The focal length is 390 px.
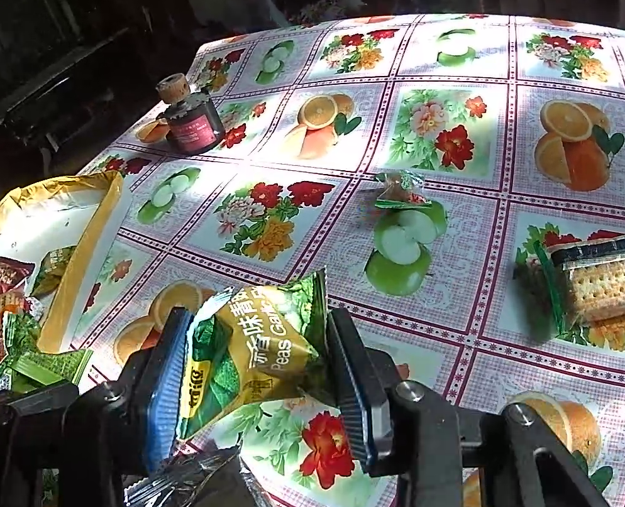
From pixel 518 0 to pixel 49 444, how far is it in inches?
90.30

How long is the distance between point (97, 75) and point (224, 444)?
1.87 m

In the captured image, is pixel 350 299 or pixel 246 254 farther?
pixel 246 254

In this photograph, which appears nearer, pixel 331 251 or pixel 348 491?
pixel 348 491

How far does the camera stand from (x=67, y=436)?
5.7 centimetres

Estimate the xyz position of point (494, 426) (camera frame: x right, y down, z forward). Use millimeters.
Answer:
(42, 39, 74)

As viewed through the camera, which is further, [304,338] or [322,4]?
[322,4]

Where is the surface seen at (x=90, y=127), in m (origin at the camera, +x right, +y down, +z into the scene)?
(-1.005, -0.569, 1.492)

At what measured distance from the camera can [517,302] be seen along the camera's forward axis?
8.14 inches

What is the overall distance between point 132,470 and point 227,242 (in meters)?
0.25

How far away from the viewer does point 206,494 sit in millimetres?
153

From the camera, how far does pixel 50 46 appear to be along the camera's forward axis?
233.3cm

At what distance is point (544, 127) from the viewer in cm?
26.2

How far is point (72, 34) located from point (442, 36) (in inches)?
136.07

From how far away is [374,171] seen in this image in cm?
31.7

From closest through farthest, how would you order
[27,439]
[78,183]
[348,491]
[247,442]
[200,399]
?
[27,439] < [200,399] < [348,491] < [247,442] < [78,183]

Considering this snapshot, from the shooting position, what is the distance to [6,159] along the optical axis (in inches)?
83.58

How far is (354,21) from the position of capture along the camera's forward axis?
1.520 ft

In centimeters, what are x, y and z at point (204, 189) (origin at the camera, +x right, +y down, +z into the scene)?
(-10.4, -6.1, 36.0)

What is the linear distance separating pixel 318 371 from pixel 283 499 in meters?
0.11

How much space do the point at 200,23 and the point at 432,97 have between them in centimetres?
271.8

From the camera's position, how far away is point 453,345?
20.1cm

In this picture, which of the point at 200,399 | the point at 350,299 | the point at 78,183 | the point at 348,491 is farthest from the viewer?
the point at 78,183
